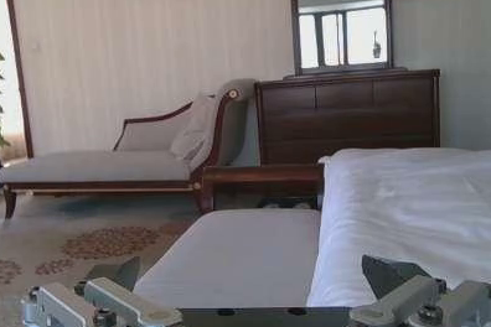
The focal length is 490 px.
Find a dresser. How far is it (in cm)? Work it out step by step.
Pixel: (315, 115)
Edge pixels: (259, 123), (437, 108)
Apparent size = sqrt((437 - 259)^2 + (123 - 108)^2) = 179 px
True size: about 112.7 cm
Distance = focal length * true size / apparent size = 490 * 112.7 / 179 = 308.5 cm
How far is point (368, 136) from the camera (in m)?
3.154
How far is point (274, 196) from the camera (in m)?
3.362
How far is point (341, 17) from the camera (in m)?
3.486
